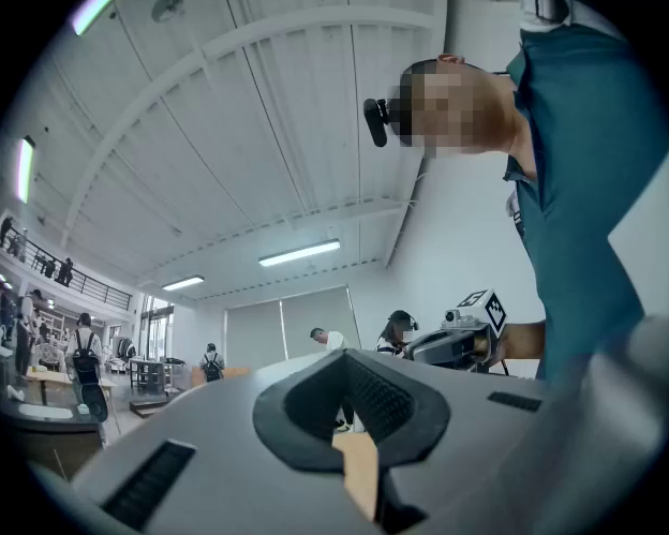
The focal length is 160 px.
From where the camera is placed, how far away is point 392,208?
1.999 meters

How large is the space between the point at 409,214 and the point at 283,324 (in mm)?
3545

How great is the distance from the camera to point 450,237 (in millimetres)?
1439

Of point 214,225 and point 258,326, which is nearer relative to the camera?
point 214,225

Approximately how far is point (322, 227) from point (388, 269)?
2117mm

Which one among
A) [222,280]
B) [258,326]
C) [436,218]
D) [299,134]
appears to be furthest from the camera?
[258,326]

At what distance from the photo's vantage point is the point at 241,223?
1948 millimetres

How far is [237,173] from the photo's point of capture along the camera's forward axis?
4.368 ft

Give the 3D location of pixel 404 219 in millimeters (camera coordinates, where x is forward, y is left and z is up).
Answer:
(2372, -1104, 765)

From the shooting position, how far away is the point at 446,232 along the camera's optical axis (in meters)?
1.484

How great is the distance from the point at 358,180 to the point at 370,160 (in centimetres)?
27.7

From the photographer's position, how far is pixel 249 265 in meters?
2.948

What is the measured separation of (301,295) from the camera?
3.901 m

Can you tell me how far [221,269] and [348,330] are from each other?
3002 millimetres

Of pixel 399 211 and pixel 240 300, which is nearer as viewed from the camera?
pixel 399 211

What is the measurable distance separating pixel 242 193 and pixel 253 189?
136 millimetres

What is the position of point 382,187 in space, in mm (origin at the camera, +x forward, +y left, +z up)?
(1847, -589, 1005)

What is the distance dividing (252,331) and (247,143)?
401.5cm

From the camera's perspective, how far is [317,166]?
1.488 m

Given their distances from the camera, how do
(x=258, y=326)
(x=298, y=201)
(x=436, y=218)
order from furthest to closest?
(x=258, y=326) → (x=298, y=201) → (x=436, y=218)

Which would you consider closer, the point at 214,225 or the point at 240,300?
the point at 214,225

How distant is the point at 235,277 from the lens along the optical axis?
3.272m

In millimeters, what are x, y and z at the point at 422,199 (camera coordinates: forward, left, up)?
(1743, -1076, 831)
